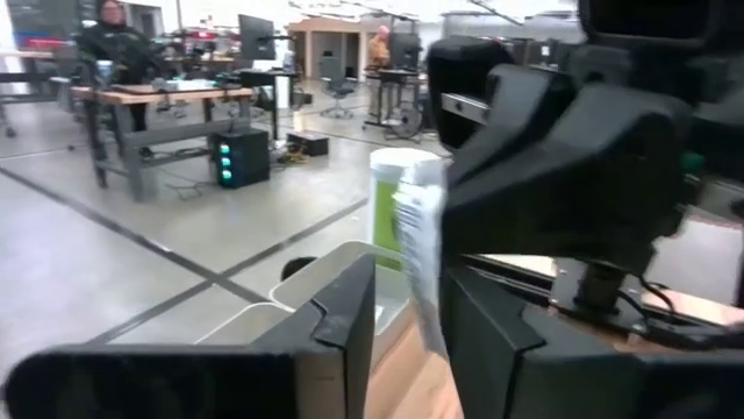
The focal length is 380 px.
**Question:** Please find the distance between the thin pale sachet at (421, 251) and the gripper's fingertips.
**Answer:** 0.9 cm in a straight line.

